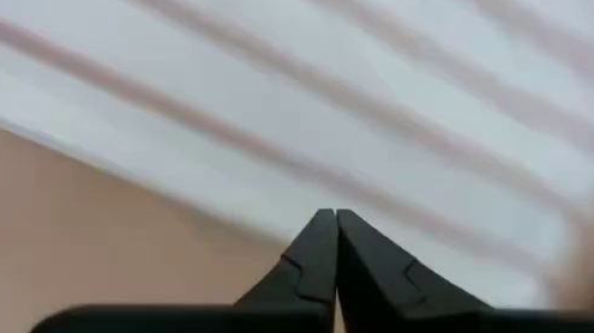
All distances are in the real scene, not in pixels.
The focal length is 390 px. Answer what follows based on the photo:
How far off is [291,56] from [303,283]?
0.333 feet

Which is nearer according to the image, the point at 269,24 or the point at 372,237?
the point at 372,237

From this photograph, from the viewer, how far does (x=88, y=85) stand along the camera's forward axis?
0.132 meters

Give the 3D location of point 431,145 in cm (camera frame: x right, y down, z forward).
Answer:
(5.8, -0.9, 16.7)

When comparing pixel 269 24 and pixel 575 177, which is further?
pixel 575 177

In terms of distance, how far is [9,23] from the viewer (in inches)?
4.86

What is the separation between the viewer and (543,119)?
178 millimetres

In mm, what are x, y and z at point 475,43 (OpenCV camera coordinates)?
(76, -52, 163)

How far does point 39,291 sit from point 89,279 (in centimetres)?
1.7

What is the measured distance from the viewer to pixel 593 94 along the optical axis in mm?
182

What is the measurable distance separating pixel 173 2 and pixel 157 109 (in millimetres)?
37

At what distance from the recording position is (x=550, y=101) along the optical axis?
0.581 ft

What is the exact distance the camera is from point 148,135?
5.52 inches

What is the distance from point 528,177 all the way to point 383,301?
15.2 cm

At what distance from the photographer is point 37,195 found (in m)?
0.136

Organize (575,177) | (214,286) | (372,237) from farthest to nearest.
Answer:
(575,177) > (214,286) > (372,237)

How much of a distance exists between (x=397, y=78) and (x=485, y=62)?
0.138ft

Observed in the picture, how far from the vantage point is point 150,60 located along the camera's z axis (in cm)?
13.5

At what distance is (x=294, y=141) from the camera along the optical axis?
15.3 centimetres

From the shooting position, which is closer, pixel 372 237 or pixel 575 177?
pixel 372 237

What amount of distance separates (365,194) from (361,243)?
83 mm

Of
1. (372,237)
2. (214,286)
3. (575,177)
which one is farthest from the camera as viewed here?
(575,177)

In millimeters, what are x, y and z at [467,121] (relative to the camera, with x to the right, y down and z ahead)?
(75, -20, 169)
